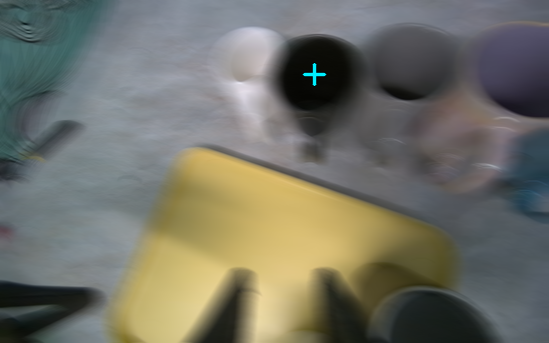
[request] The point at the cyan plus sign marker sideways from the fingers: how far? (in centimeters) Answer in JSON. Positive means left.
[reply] {"left_cm": -4.6}
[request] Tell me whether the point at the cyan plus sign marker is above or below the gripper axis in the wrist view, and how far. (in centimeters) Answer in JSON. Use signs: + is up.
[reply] {"up_cm": 7.7}
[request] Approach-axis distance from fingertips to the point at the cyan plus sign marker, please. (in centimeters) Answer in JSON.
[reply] {"estimate_cm": 21.1}
